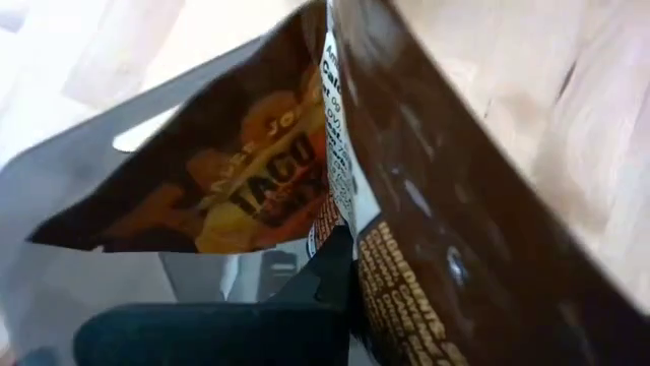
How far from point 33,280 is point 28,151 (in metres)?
0.08

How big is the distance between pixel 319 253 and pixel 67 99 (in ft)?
0.71

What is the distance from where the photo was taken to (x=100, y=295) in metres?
0.18

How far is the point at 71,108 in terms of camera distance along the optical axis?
8.04 inches

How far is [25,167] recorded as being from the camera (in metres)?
0.20

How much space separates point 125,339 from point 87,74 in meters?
0.23

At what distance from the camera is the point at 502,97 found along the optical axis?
0.645ft

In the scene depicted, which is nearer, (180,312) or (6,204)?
(180,312)

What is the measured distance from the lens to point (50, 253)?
0.624ft

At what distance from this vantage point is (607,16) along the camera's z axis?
0.20 metres

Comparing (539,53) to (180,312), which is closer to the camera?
(180,312)

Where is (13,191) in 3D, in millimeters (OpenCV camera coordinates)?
(-188, 3, 195)

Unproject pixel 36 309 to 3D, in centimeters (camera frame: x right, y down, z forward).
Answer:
(-16.6, 7.0, 18.6)

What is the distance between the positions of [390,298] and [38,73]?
0.26 m

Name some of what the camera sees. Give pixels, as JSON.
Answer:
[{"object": "packet", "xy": [254, 193]}]

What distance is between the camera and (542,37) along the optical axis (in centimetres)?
20.1

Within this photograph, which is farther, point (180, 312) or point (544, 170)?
point (544, 170)

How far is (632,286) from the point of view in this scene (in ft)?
0.58
